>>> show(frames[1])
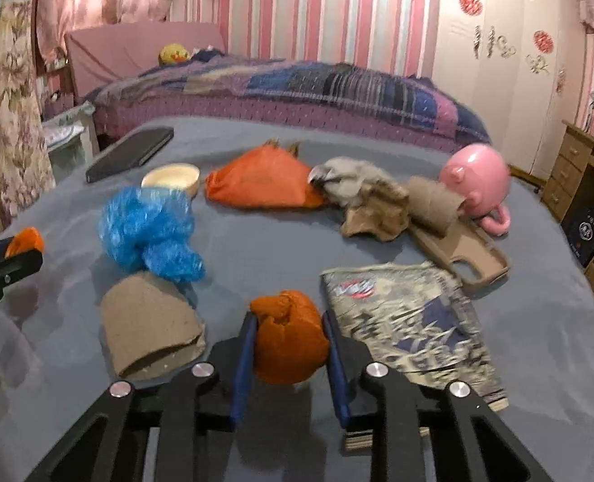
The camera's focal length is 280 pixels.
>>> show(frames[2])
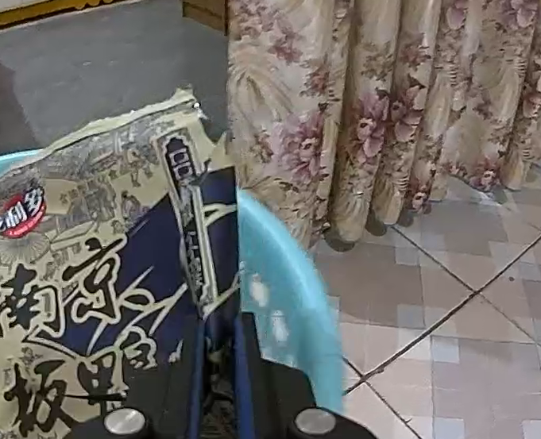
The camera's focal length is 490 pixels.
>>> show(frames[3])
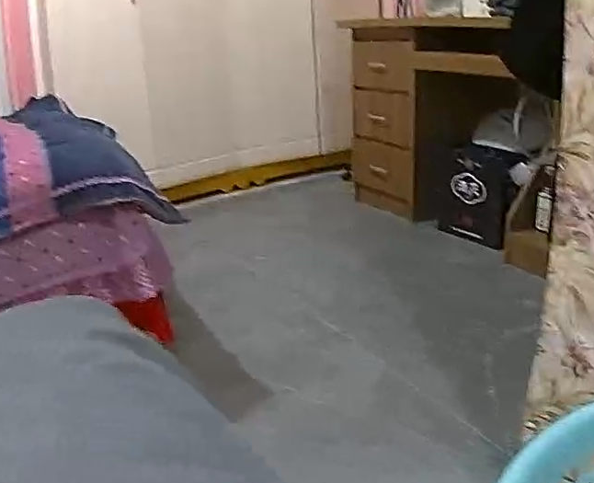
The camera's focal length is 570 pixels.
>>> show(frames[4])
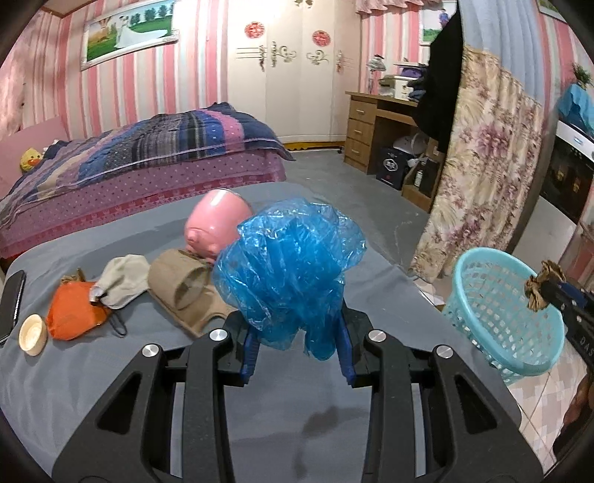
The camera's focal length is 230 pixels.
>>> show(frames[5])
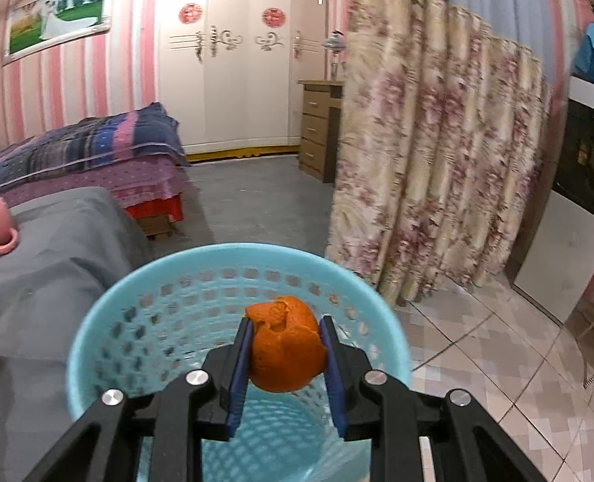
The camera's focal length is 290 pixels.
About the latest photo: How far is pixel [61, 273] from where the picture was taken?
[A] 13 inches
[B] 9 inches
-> [B] 9 inches
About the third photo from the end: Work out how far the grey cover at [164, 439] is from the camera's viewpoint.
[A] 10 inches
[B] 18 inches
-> [A] 10 inches
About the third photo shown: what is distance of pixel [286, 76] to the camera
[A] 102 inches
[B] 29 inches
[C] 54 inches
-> [A] 102 inches
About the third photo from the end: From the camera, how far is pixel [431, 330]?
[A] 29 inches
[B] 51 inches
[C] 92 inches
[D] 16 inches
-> [B] 51 inches
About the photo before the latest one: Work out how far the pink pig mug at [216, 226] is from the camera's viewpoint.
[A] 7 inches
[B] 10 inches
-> [B] 10 inches
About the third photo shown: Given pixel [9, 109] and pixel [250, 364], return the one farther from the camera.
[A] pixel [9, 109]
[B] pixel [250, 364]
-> [A] pixel [9, 109]
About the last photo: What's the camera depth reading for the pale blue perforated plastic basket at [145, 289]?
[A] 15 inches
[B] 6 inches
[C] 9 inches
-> [C] 9 inches
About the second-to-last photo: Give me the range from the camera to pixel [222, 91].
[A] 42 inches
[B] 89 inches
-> [B] 89 inches
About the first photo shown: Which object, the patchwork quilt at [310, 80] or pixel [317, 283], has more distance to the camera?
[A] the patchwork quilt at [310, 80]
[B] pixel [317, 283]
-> [A] the patchwork quilt at [310, 80]
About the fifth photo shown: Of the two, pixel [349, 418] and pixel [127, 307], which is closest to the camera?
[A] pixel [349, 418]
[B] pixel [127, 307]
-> [A] pixel [349, 418]
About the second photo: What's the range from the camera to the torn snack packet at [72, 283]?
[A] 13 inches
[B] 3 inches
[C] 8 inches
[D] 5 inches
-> [D] 5 inches
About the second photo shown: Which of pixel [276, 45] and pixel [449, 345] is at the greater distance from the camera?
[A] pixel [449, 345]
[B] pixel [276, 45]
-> [A] pixel [449, 345]
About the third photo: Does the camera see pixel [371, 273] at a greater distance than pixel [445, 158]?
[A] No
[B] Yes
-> [A] No
